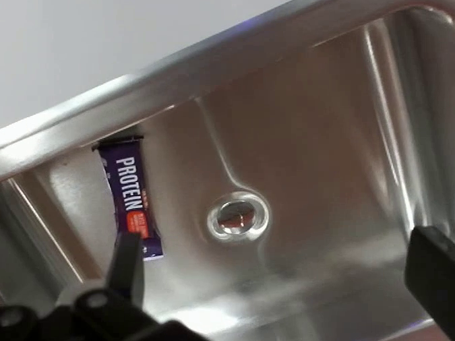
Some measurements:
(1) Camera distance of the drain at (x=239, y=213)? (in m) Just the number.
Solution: 0.534
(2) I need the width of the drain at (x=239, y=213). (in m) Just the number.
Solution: 0.067
